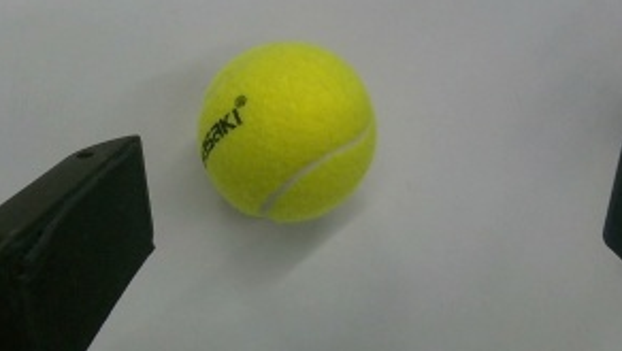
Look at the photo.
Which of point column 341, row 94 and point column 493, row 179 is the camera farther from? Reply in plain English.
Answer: Looking at point column 341, row 94 and point column 493, row 179, the one further back is point column 493, row 179.
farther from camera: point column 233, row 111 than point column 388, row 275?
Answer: No.
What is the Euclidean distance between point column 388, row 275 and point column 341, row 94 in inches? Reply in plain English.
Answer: Measured point to point, point column 388, row 275 and point column 341, row 94 are 3.6 inches apart.
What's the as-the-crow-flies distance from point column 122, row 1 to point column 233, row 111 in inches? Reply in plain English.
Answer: In the real scene, point column 122, row 1 and point column 233, row 111 are separated by 4.4 inches, point to point.
